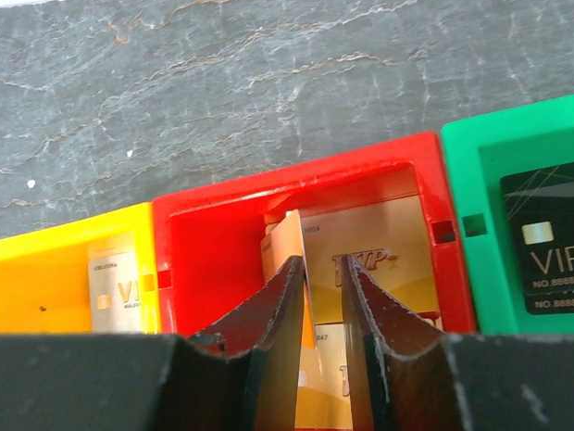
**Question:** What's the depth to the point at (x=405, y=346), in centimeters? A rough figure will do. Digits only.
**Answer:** 7

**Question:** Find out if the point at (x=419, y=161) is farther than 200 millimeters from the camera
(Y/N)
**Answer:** N.

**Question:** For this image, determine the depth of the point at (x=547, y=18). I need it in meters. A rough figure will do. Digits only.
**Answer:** 0.19

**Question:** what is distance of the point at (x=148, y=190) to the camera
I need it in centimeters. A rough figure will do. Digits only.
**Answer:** 28

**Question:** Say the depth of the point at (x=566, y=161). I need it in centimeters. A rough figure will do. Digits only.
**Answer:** 16

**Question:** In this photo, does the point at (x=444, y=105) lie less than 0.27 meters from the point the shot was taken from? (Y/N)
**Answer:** Y.

